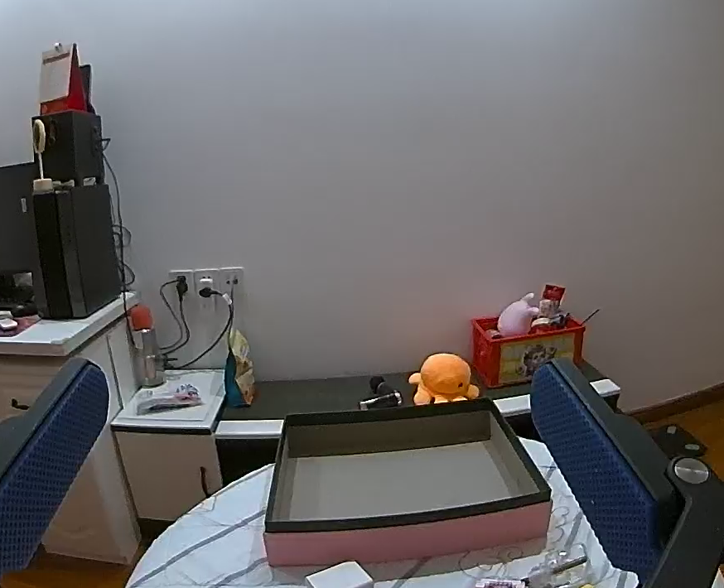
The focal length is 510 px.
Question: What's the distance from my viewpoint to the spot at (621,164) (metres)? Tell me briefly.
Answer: The camera is 1.59 meters from the spot at (621,164).

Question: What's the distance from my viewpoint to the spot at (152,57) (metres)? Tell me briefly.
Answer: The camera is 1.41 meters from the spot at (152,57).

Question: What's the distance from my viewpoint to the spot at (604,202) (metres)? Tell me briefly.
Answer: The camera is 1.62 meters from the spot at (604,202).

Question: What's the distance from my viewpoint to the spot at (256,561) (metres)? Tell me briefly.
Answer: The camera is 0.46 meters from the spot at (256,561).

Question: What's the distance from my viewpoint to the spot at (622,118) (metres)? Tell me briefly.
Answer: The camera is 1.55 meters from the spot at (622,118).

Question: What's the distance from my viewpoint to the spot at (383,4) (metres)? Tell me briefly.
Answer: The camera is 1.42 meters from the spot at (383,4).

